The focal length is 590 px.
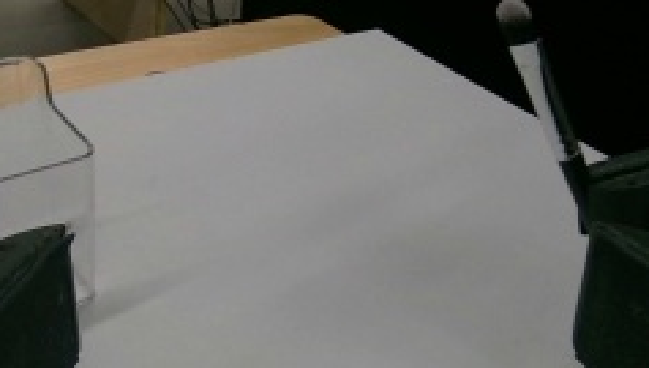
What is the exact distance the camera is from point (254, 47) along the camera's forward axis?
0.603 metres

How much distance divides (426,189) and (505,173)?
0.261 ft

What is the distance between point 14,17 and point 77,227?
193.5cm

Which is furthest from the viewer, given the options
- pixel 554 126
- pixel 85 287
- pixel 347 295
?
pixel 347 295

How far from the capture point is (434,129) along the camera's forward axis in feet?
1.630

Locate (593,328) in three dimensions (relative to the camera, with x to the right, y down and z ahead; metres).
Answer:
(0.040, 0.022, 0.092)

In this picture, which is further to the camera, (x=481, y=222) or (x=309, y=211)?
(x=481, y=222)

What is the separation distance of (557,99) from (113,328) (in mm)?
207

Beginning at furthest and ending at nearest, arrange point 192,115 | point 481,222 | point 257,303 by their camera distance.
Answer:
point 192,115
point 481,222
point 257,303

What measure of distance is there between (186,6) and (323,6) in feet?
1.572

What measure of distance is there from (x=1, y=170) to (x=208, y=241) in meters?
0.116

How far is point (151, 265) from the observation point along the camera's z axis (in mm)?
304

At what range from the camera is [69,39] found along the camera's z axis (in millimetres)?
1818

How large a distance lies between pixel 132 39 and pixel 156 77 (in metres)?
1.480

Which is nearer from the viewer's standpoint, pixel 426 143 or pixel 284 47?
pixel 426 143

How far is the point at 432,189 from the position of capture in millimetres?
423

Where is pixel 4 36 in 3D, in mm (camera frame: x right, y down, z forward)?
(-982, -453, 1746)

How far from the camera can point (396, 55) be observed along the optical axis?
0.609m

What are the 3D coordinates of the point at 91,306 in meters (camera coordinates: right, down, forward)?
(-0.113, 0.059, 0.273)

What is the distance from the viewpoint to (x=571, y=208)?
17.47 inches

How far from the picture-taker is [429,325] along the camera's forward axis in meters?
0.317

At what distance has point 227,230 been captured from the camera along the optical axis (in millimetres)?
340

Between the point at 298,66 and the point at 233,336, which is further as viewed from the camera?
the point at 298,66
